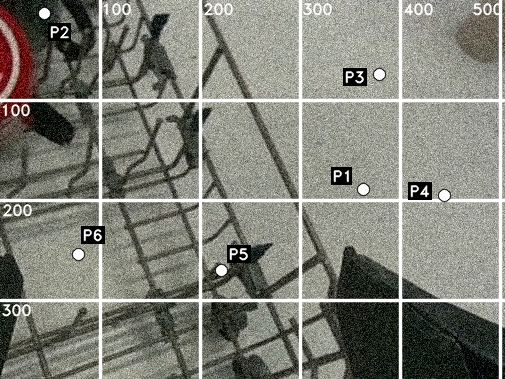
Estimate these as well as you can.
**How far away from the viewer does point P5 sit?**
The camera is 45.9 centimetres from point P5.

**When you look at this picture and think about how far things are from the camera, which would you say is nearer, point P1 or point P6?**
Point P6 is closest.

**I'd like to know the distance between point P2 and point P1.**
Looks like 33.3 centimetres.

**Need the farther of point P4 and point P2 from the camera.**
Point P4, I'd say.

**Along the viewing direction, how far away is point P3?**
Approximately 63.9 centimetres.

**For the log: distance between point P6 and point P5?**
Roughly 11.8 centimetres in a straight line.

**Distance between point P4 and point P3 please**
About 15.4 centimetres apart.

